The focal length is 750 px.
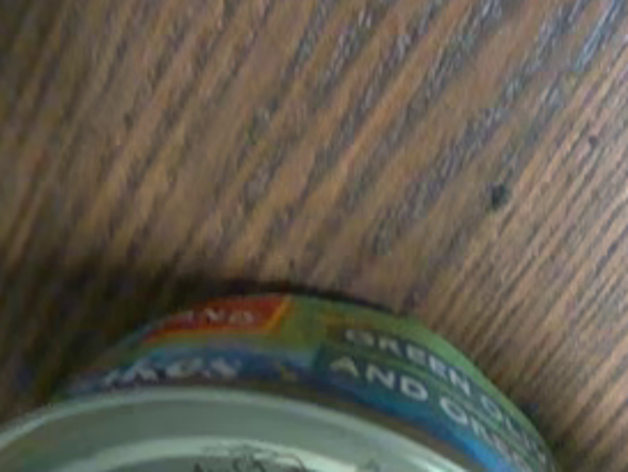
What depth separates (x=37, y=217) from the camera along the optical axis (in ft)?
0.312

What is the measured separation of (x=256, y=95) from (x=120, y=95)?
1.6 cm

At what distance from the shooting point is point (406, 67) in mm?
84

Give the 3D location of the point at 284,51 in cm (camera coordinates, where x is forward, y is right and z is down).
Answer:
(8.6, -0.3, -2.1)

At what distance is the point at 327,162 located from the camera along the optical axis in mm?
88

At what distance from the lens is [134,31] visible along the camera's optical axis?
0.290 feet

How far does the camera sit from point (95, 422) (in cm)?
6.4

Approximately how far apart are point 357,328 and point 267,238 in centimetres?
1.8

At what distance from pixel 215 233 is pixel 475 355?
0.115ft

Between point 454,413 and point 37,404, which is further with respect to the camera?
point 37,404

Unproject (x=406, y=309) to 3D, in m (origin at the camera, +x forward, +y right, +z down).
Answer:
(0.090, 0.011, 0.009)

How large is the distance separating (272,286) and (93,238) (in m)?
0.023

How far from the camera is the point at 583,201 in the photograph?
0.277 ft

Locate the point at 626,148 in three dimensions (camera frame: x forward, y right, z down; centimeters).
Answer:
(8.2, 3.5, -1.0)

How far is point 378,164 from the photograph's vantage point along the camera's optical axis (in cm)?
8.7

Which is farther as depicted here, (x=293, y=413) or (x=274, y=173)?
(x=274, y=173)

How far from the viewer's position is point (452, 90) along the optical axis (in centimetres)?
8.4

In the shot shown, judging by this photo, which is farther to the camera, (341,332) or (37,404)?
(37,404)

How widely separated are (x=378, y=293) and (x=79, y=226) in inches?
1.50

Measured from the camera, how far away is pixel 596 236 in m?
0.085

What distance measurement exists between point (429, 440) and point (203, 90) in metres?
0.048
